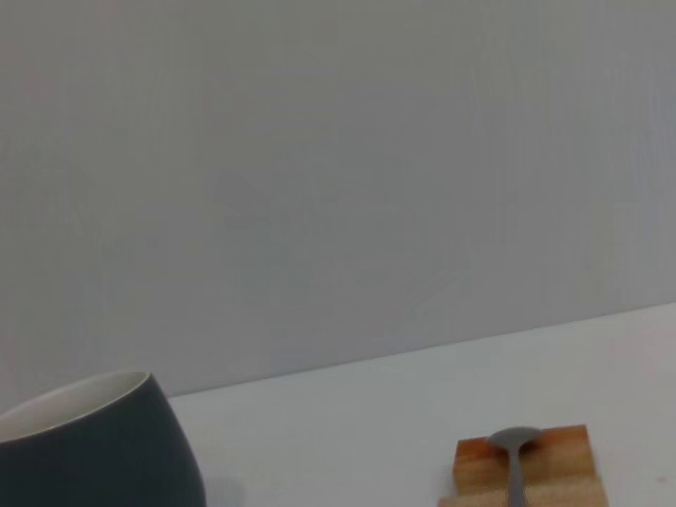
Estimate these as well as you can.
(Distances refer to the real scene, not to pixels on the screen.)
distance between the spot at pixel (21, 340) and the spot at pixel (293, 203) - 31.1 centimeters
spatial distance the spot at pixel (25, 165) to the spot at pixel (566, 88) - 45.2 centimeters
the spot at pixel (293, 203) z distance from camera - 52.3 centimeters
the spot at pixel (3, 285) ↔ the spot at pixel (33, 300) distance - 3.3 centimeters
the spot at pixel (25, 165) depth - 56.5 centimeters
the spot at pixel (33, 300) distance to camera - 60.4 centimeters
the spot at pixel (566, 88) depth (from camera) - 46.7 centimeters
